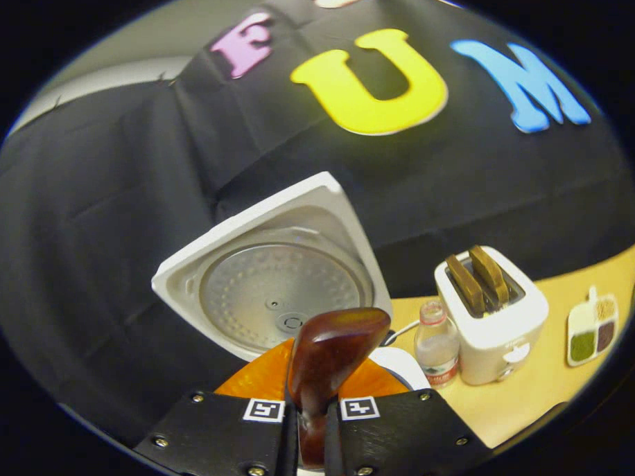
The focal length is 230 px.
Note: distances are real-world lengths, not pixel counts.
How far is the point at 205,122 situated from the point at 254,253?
817 millimetres

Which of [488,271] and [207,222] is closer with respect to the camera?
[488,271]

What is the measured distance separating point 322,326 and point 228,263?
0.486 ft

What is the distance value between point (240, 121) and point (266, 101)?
0.451ft

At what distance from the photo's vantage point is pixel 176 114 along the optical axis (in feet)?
2.198

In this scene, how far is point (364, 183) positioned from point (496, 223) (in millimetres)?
341

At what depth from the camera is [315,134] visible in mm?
527

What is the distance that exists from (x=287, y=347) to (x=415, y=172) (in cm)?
47.5

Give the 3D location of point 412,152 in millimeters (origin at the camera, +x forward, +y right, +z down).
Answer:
(434, 210, -217)

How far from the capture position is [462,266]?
0.277m

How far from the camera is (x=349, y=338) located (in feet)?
0.216

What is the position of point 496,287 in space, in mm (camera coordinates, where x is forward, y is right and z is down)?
(210, 226, 67)

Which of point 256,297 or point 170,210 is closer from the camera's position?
point 256,297

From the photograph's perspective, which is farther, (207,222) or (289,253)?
(207,222)

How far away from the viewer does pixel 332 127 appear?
493 mm

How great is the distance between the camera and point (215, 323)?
0.212 m

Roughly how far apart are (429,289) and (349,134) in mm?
508

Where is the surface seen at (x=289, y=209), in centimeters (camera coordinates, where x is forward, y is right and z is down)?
(17.2, -2.2, -2.5)

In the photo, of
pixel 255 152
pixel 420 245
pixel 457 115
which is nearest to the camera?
pixel 457 115

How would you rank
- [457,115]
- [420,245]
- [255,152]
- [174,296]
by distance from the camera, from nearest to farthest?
[174,296] → [457,115] → [420,245] → [255,152]

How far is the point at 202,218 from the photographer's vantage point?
0.731m

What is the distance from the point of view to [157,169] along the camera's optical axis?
668 millimetres

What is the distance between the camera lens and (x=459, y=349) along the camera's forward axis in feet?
0.688
